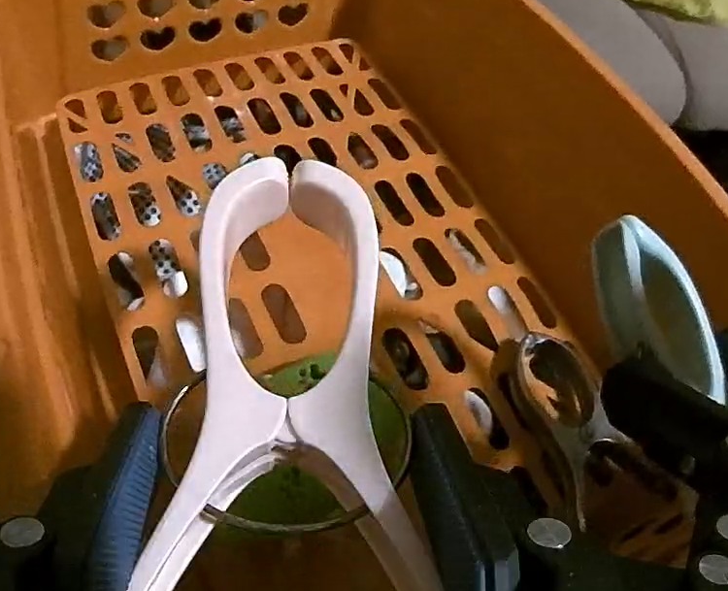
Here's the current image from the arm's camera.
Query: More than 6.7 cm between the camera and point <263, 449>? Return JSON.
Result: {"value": true}
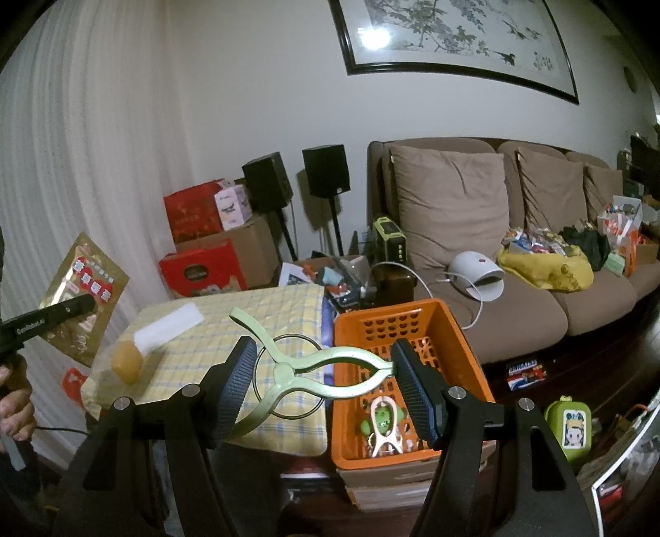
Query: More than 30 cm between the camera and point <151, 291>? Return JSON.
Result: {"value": true}
